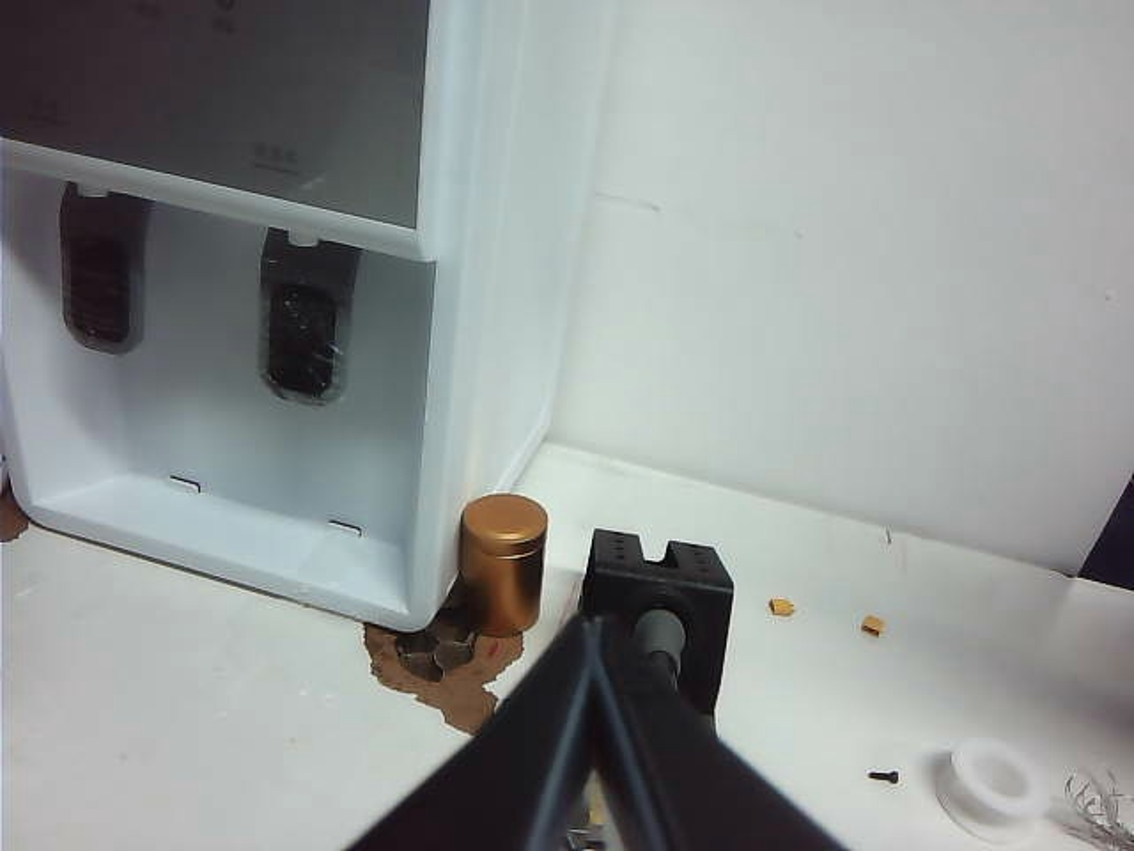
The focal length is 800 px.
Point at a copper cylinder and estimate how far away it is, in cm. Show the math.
Pixel: (502, 523)
Edges: (504, 495), (504, 635)
Apparent size = 635 − 495 = 140 px
Real size ≈ 7.6 cm
Depth = focal length × real size ÷ apparent size = 800 × 7.6 ÷ 140 = 43.4 cm
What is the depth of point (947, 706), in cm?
44.9
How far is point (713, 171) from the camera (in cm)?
53.7
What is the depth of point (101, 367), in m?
0.445
